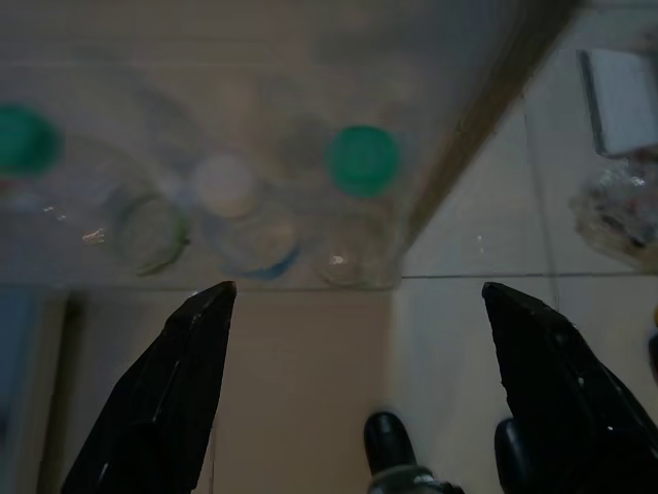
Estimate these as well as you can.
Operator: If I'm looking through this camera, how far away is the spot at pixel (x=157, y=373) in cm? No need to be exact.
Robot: I'd estimate 7 cm.
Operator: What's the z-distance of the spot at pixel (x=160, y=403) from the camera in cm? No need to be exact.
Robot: The depth is 7 cm.
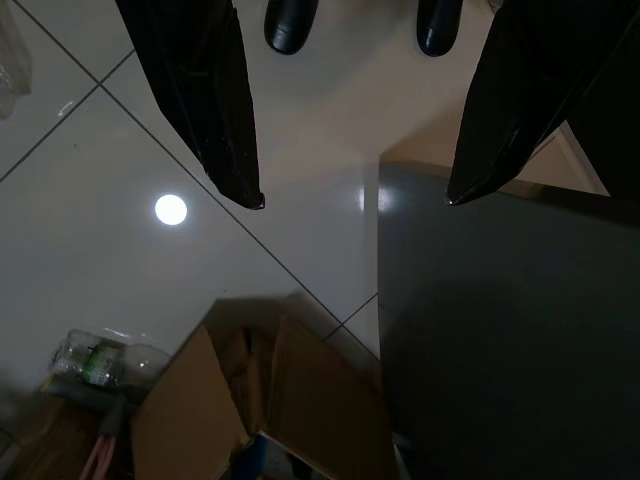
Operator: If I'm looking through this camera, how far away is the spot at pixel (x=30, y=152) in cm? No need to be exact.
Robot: I'd estimate 59 cm.
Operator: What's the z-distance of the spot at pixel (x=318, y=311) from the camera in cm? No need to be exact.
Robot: The depth is 77 cm.
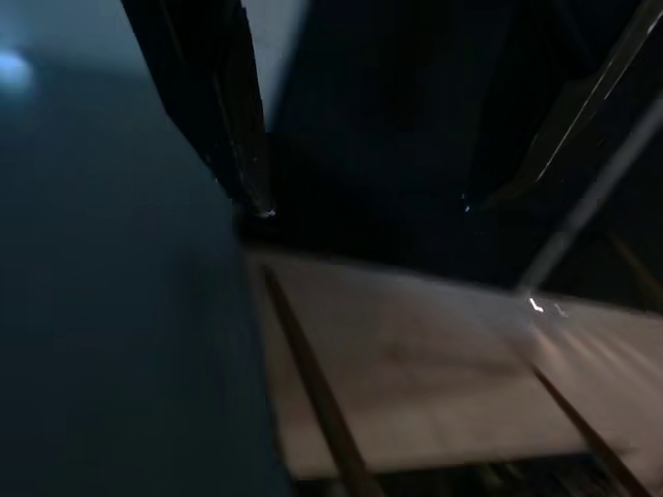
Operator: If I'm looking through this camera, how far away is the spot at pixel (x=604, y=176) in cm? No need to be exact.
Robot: I'd estimate 87 cm.
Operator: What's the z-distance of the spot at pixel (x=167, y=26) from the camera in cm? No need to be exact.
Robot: The depth is 6 cm.
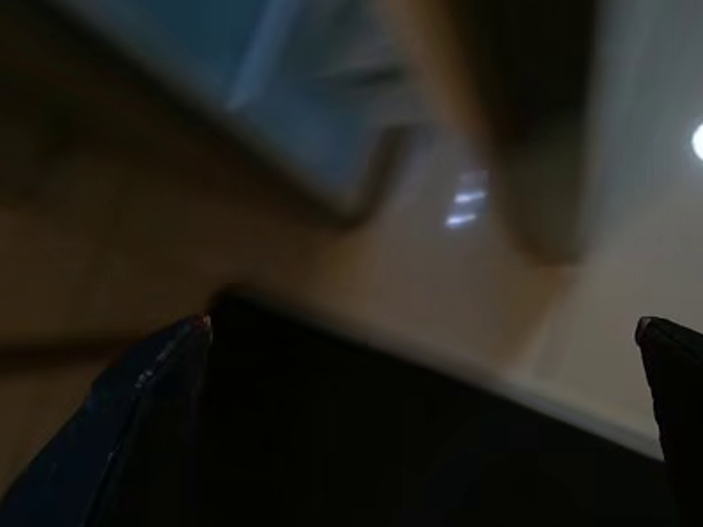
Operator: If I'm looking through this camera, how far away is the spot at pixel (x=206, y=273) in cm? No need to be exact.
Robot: I'd estimate 83 cm.
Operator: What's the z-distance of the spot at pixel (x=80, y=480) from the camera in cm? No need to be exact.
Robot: The depth is 7 cm.
